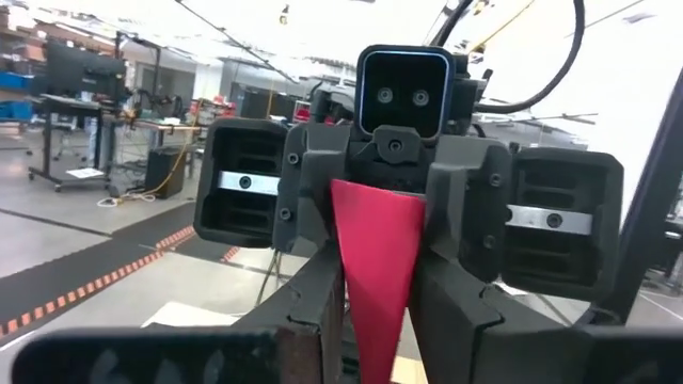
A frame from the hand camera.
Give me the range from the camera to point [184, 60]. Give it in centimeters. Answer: 499.6 cm
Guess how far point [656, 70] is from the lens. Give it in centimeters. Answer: 303.1 cm
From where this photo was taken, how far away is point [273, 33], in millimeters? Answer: 4865 mm
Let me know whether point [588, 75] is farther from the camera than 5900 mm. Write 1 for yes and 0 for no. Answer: 0
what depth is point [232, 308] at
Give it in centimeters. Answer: 219.4 cm
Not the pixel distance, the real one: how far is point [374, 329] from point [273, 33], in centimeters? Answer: 540.5 cm
